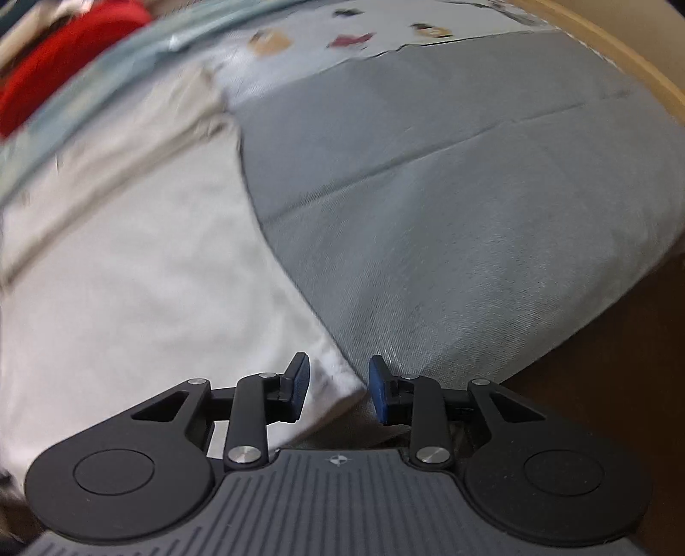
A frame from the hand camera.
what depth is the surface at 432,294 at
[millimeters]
197 mm
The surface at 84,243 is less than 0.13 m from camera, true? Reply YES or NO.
NO
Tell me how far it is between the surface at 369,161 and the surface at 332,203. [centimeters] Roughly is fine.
5 cm
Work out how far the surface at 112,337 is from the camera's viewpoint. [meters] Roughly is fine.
0.23 m
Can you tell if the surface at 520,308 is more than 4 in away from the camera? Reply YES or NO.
YES
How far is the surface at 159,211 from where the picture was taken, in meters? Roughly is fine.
0.28 m
